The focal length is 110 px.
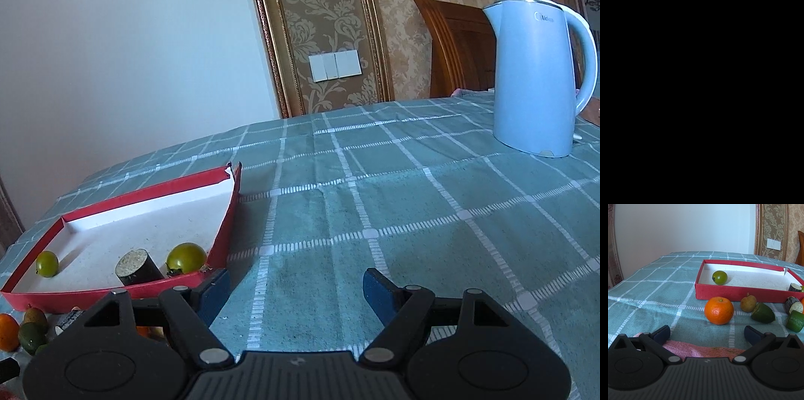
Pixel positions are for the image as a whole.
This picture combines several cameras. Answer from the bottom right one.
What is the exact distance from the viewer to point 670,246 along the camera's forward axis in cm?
80.5

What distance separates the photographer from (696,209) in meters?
0.66

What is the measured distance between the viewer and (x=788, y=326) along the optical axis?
0.473 ft

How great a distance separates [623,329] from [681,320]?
105mm

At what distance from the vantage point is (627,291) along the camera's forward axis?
0.26 m

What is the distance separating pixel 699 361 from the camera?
0.196 ft

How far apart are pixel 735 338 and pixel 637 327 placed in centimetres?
15.3

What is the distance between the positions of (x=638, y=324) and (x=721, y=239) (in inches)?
35.24

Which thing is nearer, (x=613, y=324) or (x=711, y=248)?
(x=613, y=324)

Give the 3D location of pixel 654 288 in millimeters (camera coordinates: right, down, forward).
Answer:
(-134, -35, 267)

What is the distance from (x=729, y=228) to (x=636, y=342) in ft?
3.21

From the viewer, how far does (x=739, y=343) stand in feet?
0.45

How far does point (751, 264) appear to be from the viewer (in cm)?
34.9

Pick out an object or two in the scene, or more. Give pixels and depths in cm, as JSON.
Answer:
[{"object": "brown fruit", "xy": [748, 304], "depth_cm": 17.8}, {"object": "pink towel", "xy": [704, 348], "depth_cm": 12.4}, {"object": "red box", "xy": [740, 293], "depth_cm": 20.0}, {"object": "green round fruit", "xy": [719, 277], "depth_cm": 25.2}]

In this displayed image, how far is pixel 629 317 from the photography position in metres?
0.17

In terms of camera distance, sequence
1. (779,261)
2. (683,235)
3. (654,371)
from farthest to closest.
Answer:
(683,235), (779,261), (654,371)

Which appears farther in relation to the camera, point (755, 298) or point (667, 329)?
point (755, 298)

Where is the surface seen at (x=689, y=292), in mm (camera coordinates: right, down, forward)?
(-38, -21, 249)
